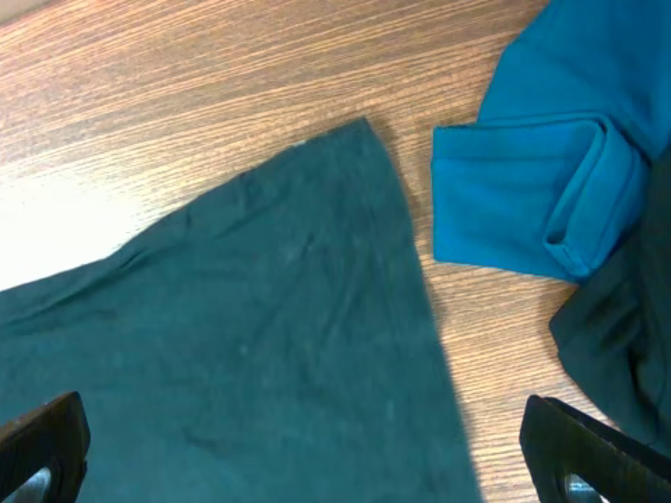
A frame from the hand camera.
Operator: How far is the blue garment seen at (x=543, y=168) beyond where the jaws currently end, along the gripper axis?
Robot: 17.6 centimeters
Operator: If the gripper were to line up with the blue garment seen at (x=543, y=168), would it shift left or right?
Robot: right
